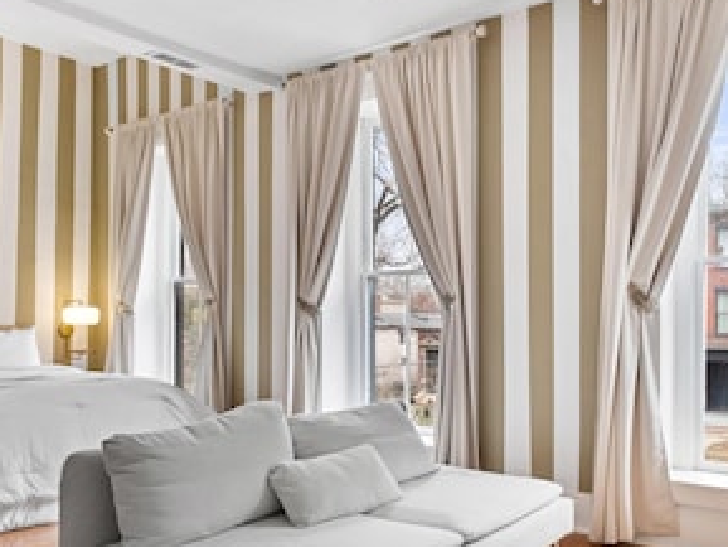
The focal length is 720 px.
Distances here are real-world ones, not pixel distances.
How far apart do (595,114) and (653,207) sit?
0.66 meters

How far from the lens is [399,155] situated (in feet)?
15.2

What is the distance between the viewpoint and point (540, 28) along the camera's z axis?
13.6ft

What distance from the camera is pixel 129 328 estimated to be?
6.53 m

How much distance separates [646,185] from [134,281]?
4.54 meters

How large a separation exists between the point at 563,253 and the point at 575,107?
2.60 feet

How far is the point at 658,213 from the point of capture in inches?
138

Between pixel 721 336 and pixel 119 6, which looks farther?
pixel 119 6

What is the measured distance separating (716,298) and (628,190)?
732mm

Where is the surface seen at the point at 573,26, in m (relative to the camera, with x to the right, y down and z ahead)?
(1.16, -1.33, 4.01)

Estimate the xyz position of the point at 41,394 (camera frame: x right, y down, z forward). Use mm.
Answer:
(-1823, 706, 4224)

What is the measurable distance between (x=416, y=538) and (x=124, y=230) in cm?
492

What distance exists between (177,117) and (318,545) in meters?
4.70

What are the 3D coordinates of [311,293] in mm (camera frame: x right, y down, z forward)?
(-355, 158, 5121)

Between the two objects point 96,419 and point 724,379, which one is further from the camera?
point 96,419

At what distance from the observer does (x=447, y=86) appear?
4451 mm

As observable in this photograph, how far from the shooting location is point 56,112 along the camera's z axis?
6.89 m

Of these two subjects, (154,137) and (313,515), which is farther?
(154,137)

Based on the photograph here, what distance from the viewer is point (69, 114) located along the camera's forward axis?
6.97 meters

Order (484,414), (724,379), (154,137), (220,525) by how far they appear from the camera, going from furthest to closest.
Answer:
(154,137) → (484,414) → (724,379) → (220,525)

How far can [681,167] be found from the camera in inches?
136

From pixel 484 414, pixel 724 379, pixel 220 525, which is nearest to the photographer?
pixel 220 525

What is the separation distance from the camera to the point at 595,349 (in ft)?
12.4
